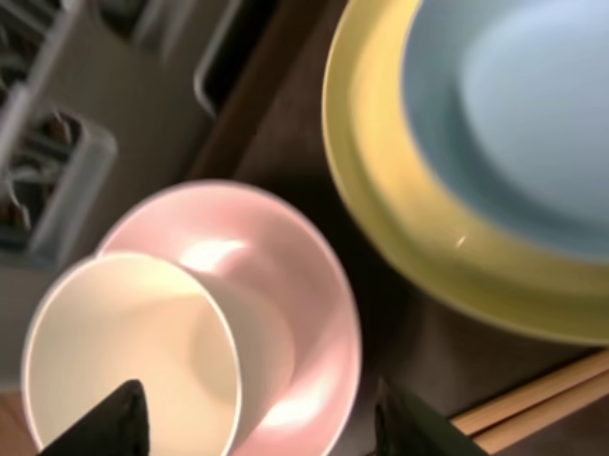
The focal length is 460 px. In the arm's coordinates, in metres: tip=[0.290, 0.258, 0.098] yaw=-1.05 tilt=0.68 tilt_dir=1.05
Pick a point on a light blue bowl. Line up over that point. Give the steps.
Light blue bowl: at (556, 85)
Spot straight below the gripper: (332, 376)
Offset right in the picture ≈ 0.082 m
Offset up in the picture ≈ 0.110 m
Picture right, in the arm's axes = (cos(yaw), sin(yaw)) = (cos(-1.05), sin(-1.05)) = (0.498, -0.867)
Picture up, in the arm's axes = (-sin(yaw), cos(yaw)) = (0.867, 0.498)
Move = offset right * picture right + offset up * picture up = 0.082 * (0.498, -0.867) + 0.110 * (0.867, 0.498) = (0.136, -0.016) m
Target = tip + move = (0.290, 0.258) + (0.136, -0.016) = (0.426, 0.242) m
Length of the move = sqrt(0.136^2 + (-0.016)^2) = 0.137 m
Already lined up (within 0.02 m)? 0.137 >= 0.02, so no
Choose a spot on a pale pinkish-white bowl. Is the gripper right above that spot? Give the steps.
Pale pinkish-white bowl: at (214, 225)
Spot straight below the gripper: (332, 376)
Offset right in the picture ≈ -0.050 m
Offset up in the picture ≈ 0.059 m
Picture right, in the arm's axes = (cos(yaw), sin(yaw)) = (cos(-1.05), sin(-1.05)) = (0.498, -0.867)
Picture up, in the arm's axes = (-sin(yaw), cos(yaw)) = (0.867, 0.498)
Move = offset right * picture right + offset up * picture up = -0.050 * (0.498, -0.867) + 0.059 * (0.867, 0.498) = (0.026, 0.073) m
Target = tip + move = (0.290, 0.258) + (0.026, 0.073) = (0.316, 0.331) m
Length of the move = sqrt(0.026^2 + 0.073^2) = 0.077 m
Lined up (within 0.02 m)? 0.077 >= 0.02, so no
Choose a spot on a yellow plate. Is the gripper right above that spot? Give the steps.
Yellow plate: at (549, 296)
Spot straight below the gripper: (332, 376)
Offset right in the picture ≈ 0.073 m
Offset up in the picture ≈ 0.029 m
Picture right, in the arm's axes = (cos(yaw), sin(yaw)) = (cos(-1.05), sin(-1.05)) = (0.498, -0.867)
Picture up, in the arm's axes = (-sin(yaw), cos(yaw)) = (0.867, 0.498)
Move = offset right * picture right + offset up * picture up = 0.073 * (0.498, -0.867) + 0.029 * (0.867, 0.498) = (0.061, -0.049) m
Target = tip + move = (0.290, 0.258) + (0.061, -0.049) = (0.351, 0.209) m
Length of the move = sqrt(0.061^2 + (-0.049)^2) = 0.078 m
Lined up (within 0.02 m)? 0.078 >= 0.02, so no
